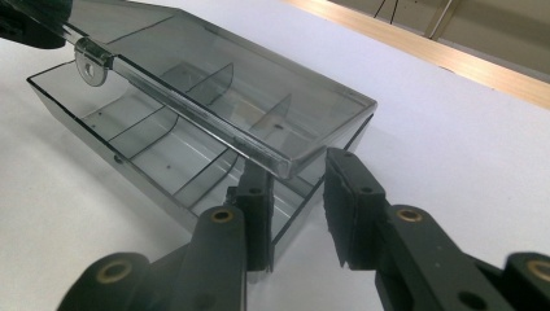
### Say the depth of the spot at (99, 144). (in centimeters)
15.3cm

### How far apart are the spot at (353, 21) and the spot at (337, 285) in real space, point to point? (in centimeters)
37.1cm

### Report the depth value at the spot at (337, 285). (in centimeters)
15.3cm

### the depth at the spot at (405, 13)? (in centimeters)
126.2cm

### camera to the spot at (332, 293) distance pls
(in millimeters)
150mm

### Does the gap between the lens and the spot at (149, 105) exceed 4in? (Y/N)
Y

